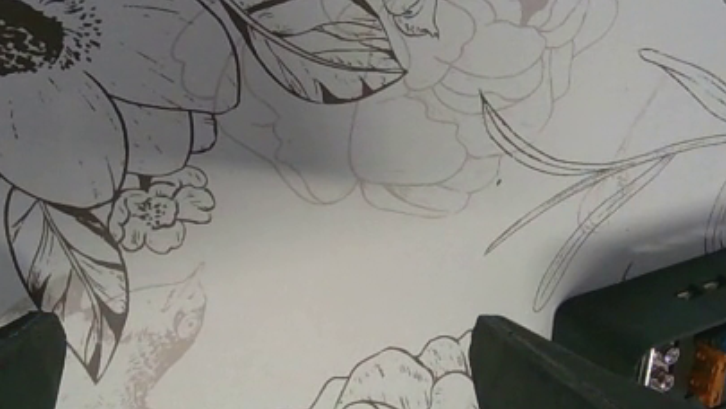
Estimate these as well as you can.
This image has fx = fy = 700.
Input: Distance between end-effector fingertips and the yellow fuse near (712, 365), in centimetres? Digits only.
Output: 16.3
